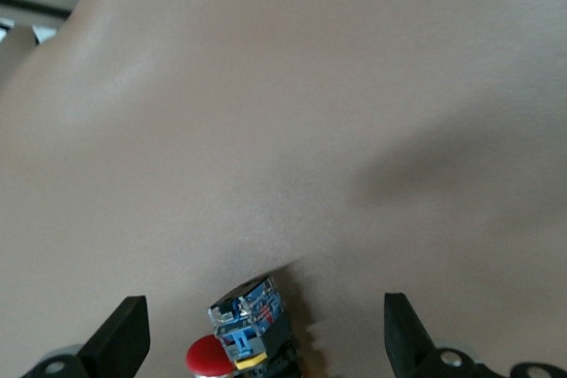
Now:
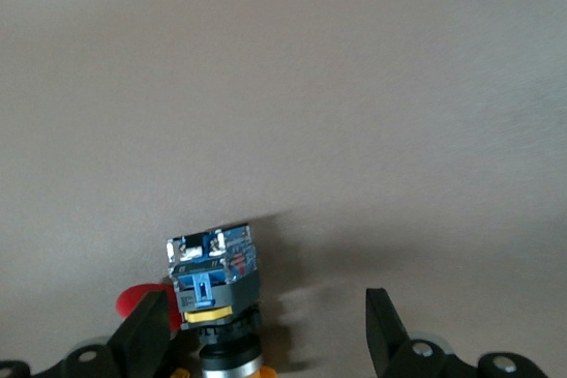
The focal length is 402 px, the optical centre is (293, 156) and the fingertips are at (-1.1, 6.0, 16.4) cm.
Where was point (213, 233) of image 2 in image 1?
[238, 299]
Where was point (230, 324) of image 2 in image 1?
[269, 364]
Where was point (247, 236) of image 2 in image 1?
[270, 287]
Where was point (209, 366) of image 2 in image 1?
out of view
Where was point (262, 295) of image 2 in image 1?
[294, 328]
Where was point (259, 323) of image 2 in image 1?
[293, 355]
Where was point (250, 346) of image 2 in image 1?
[291, 374]
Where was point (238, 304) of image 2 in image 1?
[271, 348]
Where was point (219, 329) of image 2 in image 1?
[262, 369]
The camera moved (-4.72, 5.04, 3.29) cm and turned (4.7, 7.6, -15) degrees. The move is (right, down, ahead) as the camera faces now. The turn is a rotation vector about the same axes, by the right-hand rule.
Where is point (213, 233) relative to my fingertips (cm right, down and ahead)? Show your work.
Same point in image 1: (238, 299)
Lens distortion: small
Corrected for the turn = (238, 299) rotated by (-4.7, -7.6, 15) degrees = (138, 315)
Shift in y = 315 - 233 = 82 px
Pixels from centre = 315 - 156 = 159 px
Depth = (focal length * move down - pixels from centre * move ahead) / shift = (402 * 5.04 - 159 * 3.29) / 82 = (2026.08 - 523.11) / 82 = 1502.97 / 82 = 18.3 cm
Right of the camera = (x - centre x) * depth / focal length = (213 - 293) * 18.3 / 402 = -3.6 cm
Down from the camera = (y - centre y) * depth / focal length = (233 - 156) * 18.3 / 402 = 3.5 cm
From the fingertips = (right, down, depth) - fingertips = (-3.6, 3.5, 18.3) - (-1.1, 6.0, 16.4) = (-2.5, -2.5, 1.9) cm
If I closed now, would that point be between the fingertips? no
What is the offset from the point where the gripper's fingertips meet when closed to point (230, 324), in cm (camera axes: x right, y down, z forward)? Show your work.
Same point in image 1: (269, 364)
Lens distortion: small
Corrected for the turn = (269, 364) rotated by (-4.7, -7.6, 15) degrees = (151, 392)
Shift in x = 151 - 230 = -79 px
Pixels from centre = 151 - 293 = -142 px
Depth = (focal length * move right - pixels from centre * move ahead) / shift = (402 * (-4.72) - (-142) * 3.29) / (-79) = (-1897.44 - (-467.18)) / (-79) = -1430.26 / (-79) = 18.1 cm
Right of the camera = (x - centre x) * depth / focal length = (230 - 293) * 18.1 / 402 = -2.8 cm
Down from the camera = (y - centre y) * depth / focal length = (324 - 156) * 18.1 / 402 = 7.6 cm
From the fingertips = (right, down, depth) - fingertips = (-2.8, 7.6, 18.1) - (-1.1, 6.0, 16.4) = (-1.7, 1.6, 1.7) cm
If I closed now, would that point be between the fingertips? no
